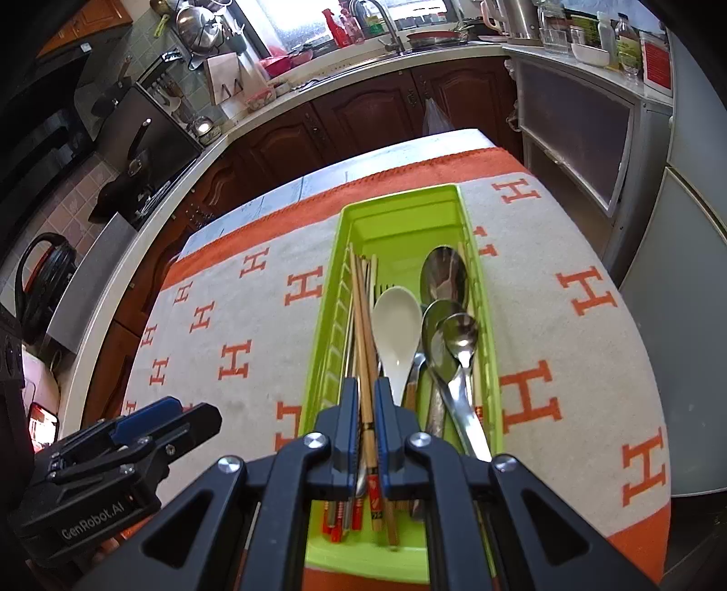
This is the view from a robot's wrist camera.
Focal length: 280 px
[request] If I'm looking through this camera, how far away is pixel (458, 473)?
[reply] I'd estimate 6.2 cm.
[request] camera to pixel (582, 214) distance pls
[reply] 58.2 cm, roughly.
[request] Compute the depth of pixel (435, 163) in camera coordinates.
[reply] 34.1 cm from the camera.
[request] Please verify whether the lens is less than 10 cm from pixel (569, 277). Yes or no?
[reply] no
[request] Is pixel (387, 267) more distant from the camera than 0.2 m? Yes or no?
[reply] yes
